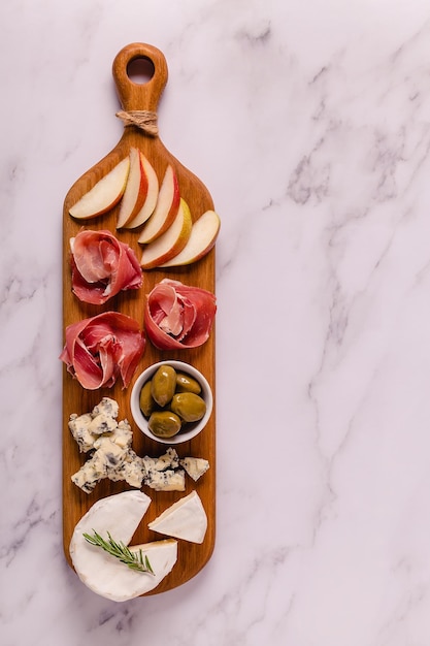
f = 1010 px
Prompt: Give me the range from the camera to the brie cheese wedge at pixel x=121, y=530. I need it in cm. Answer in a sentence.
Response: In this image, the depth of the brie cheese wedge at pixel x=121, y=530 is roughly 98.0 centimeters.

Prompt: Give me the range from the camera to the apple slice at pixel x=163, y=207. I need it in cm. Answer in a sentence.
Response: In this image, the depth of the apple slice at pixel x=163, y=207 is roughly 99.7 centimeters.

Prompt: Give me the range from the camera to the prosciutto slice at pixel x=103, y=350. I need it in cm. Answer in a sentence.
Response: In this image, the depth of the prosciutto slice at pixel x=103, y=350 is roughly 97.1 centimeters.

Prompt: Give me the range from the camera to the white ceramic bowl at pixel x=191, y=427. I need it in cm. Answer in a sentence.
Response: In this image, the depth of the white ceramic bowl at pixel x=191, y=427 is roughly 96.9 centimeters.

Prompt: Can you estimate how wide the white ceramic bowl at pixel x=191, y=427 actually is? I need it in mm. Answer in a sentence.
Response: For the white ceramic bowl at pixel x=191, y=427, the width is 78 millimeters.

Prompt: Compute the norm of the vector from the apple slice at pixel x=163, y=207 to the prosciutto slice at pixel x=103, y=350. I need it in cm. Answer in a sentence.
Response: Going straight from the apple slice at pixel x=163, y=207 to the prosciutto slice at pixel x=103, y=350 covers 15.3 centimeters.

